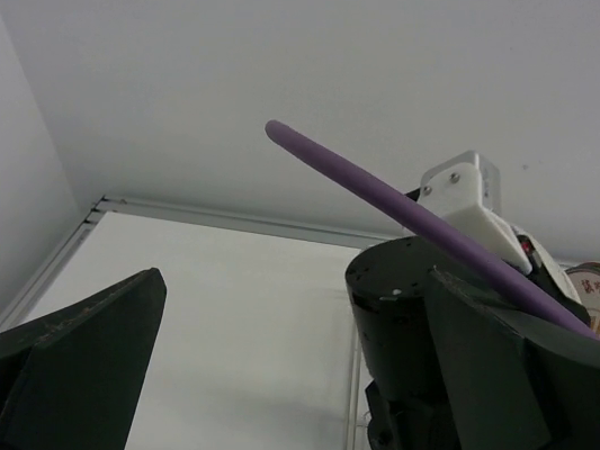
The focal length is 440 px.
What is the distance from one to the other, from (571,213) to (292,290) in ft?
1.474

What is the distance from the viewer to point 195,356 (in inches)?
21.36

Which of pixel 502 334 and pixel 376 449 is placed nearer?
pixel 502 334

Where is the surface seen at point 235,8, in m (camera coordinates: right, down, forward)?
(-0.082, -0.279, 0.568)

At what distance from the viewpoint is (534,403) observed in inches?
2.98

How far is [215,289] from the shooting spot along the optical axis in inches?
24.47

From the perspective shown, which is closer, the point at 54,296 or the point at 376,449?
the point at 376,449

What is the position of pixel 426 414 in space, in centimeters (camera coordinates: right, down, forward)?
(5.2, 7.8, 17.8)

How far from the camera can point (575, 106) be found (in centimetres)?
56.8

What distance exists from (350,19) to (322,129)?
0.160m

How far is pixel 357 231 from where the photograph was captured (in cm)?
75.1

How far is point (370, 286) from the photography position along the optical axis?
0.569ft

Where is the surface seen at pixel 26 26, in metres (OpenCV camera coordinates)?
(-0.390, -0.283, 0.634)

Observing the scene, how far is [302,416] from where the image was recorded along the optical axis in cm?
49.0

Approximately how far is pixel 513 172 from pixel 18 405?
2.247ft

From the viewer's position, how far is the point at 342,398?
1.665 feet

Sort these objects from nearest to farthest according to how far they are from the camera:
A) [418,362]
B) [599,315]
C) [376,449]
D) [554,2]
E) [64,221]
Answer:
[418,362] → [376,449] → [599,315] → [554,2] → [64,221]

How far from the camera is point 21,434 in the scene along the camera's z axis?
0.078m

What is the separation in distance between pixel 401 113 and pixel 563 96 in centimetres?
20.9

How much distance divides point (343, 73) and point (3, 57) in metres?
0.493

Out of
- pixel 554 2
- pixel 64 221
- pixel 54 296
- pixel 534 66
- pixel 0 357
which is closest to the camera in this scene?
pixel 0 357

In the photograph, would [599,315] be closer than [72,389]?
No

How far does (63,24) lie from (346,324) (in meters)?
0.573
